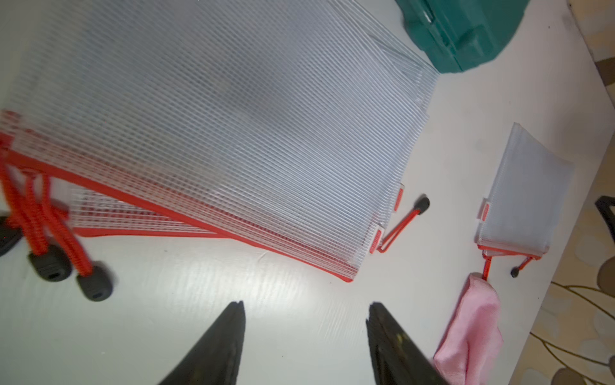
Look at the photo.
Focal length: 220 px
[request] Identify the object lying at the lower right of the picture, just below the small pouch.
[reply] It is a crumpled pink cloth.
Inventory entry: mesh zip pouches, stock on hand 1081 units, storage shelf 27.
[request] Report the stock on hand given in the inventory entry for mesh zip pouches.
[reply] The stock on hand is 1081 units.
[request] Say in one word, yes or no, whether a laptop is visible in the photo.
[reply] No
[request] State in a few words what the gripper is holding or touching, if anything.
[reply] Nothing; the gripper is empty.
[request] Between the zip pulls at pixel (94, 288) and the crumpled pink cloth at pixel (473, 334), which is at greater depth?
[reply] The crumpled pink cloth, I'd say.
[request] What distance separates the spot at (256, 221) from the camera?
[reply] Somewhere near 16.9 centimetres.
